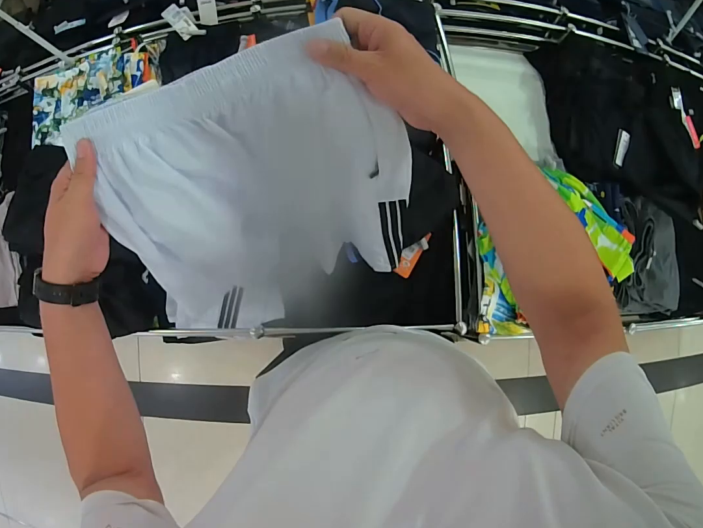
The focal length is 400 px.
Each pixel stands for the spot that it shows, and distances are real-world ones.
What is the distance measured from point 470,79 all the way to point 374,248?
0.664 metres

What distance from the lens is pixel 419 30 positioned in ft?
2.483

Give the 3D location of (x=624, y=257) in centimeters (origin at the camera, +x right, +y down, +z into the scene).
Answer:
(56.2, -2.6, 68.0)

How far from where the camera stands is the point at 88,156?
0.270 m

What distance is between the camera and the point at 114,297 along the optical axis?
2.216 feet

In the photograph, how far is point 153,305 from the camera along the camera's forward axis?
0.768 metres

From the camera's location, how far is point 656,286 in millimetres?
735

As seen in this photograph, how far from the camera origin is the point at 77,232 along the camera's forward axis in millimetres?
271

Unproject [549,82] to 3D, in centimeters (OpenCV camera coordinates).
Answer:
(53.2, -47.3, 88.2)

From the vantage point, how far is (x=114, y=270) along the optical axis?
2.256ft

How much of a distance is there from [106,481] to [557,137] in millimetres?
1092

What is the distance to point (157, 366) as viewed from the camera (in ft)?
5.095

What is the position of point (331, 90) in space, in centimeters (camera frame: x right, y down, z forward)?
(-1.2, -14.9, 32.2)

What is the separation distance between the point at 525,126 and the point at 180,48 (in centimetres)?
85.3

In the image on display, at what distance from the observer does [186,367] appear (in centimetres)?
154.2
